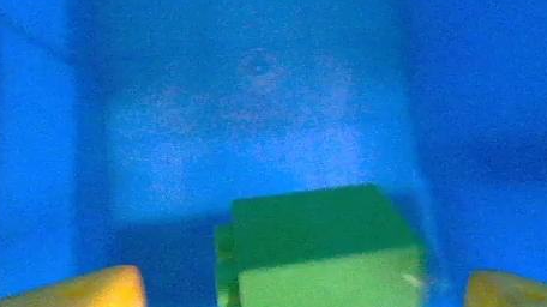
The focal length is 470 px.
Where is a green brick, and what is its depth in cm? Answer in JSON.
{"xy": [328, 260], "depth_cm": 8.4}
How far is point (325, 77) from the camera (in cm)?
19.7
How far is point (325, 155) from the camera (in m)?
0.194
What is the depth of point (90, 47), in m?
0.174
